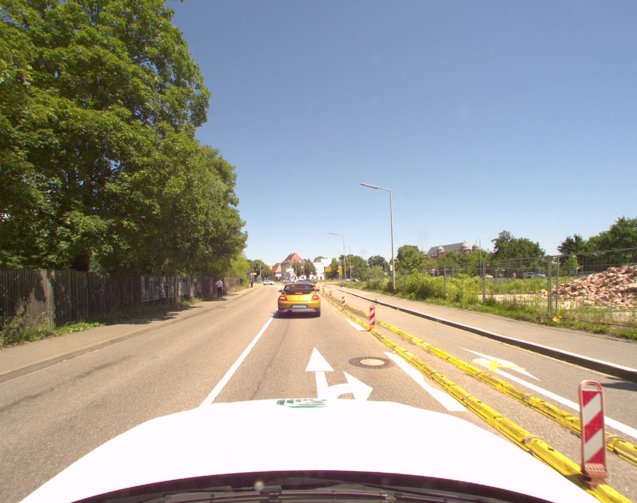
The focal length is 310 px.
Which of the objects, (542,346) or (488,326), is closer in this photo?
(542,346)

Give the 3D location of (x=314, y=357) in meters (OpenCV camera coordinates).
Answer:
(-0.11, 2.18, 6.38)

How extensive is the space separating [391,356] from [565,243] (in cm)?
9926

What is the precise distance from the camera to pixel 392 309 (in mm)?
17036

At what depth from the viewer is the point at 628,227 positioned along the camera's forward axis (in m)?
75.4

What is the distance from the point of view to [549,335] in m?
8.01

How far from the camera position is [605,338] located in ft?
24.4

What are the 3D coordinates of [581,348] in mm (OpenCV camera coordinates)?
(5257, 1943, 6553)

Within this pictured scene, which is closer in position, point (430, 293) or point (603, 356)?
point (603, 356)

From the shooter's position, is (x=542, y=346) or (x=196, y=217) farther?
(x=196, y=217)

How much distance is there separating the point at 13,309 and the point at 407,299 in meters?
18.9

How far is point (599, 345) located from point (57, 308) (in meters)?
14.5

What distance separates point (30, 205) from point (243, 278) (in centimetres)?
4961

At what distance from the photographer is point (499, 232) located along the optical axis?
7160 centimetres

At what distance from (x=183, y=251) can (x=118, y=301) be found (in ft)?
11.4

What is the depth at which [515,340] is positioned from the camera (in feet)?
24.8

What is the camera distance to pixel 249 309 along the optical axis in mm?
17438

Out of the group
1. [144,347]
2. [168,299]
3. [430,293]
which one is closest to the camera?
[144,347]

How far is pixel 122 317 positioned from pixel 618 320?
16068mm

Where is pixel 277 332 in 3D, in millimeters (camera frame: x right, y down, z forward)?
(-1268, 2428, 9253)

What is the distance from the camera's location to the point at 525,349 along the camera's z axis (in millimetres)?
7086

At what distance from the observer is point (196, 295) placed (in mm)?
23267

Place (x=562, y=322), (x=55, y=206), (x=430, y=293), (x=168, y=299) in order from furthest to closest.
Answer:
1. (x=430, y=293)
2. (x=168, y=299)
3. (x=55, y=206)
4. (x=562, y=322)
